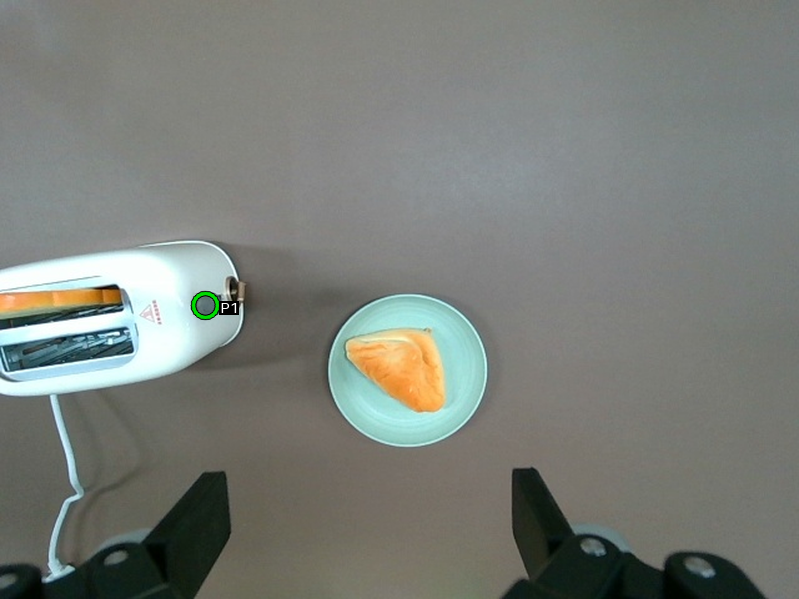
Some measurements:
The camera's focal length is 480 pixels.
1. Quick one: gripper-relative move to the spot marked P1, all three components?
The spot marked P1 is 7 in to the left, 0 in up and 13 in forward.
